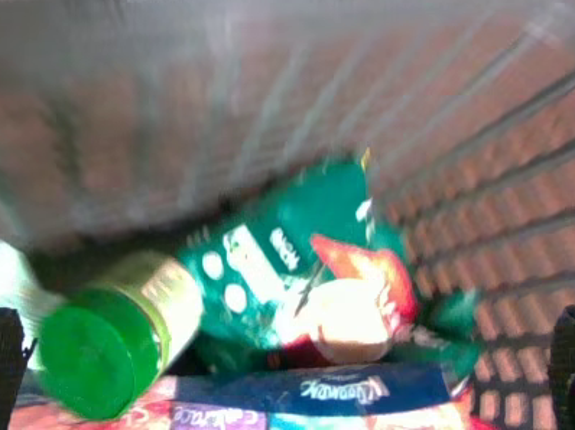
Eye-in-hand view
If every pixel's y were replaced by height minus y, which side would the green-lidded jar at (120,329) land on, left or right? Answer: left
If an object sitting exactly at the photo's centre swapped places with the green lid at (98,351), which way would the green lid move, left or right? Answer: right
